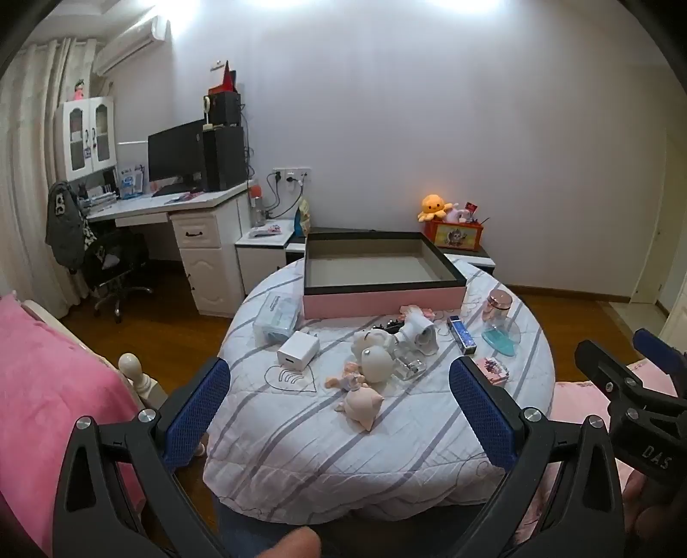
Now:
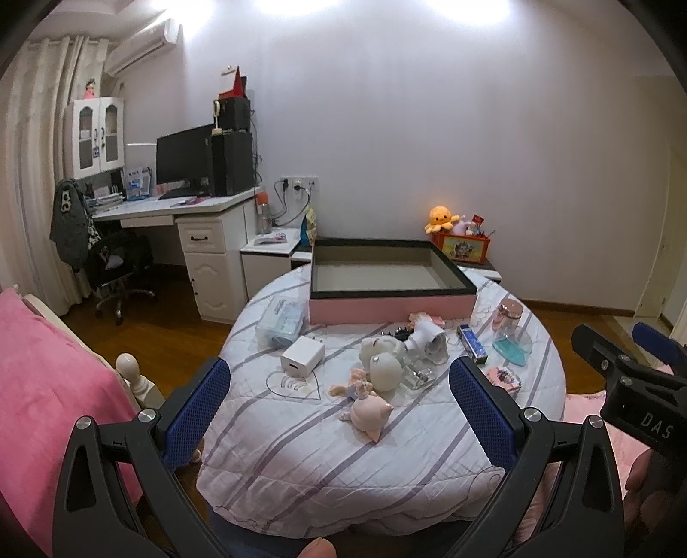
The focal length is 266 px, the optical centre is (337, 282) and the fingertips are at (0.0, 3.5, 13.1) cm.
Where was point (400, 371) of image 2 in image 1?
[391, 363]
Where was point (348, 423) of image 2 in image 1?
[342, 414]
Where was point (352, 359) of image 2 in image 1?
[345, 352]
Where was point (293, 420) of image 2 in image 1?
[292, 412]
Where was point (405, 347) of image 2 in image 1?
[396, 340]
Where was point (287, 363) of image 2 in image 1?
[283, 358]
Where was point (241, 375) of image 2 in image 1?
[241, 371]
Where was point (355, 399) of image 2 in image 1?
[348, 391]
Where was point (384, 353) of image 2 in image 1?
[375, 346]
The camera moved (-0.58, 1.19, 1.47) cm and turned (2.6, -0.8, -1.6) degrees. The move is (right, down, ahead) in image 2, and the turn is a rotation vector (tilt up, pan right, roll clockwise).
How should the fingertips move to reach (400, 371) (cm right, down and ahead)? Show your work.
In image 1: (391, 363)
Lens distortion: small
Corrected for the turn = (391, 363) rotated by (-2.6, 0.8, 1.6) degrees = (393, 378)
Parallax in x = 393 - 400 = -7 px, too small to triangulate
Depth by eye ≈ 29.0 cm
Right of the camera ≈ 7.4 cm
Down from the camera ≈ 10.3 cm
Offset = (right, down, depth) - fingertips = (7.4, 10.3, 29.0) - (0.0, 3.5, 13.1) = (7.4, 6.8, 15.9) cm
Would closing now pinch that exact spot? no
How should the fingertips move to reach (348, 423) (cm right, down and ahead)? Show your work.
In image 1: (342, 414)
Lens distortion: too large to triangulate
Depth by eye ≈ 25.2 cm
Right of the camera ≈ 1.2 cm
Down from the camera ≈ 15.0 cm
Offset = (right, down, depth) - fingertips = (1.2, 15.0, 25.2) - (0.0, 3.5, 13.1) = (1.2, 11.5, 12.1) cm
Would closing now pinch that exact spot? no
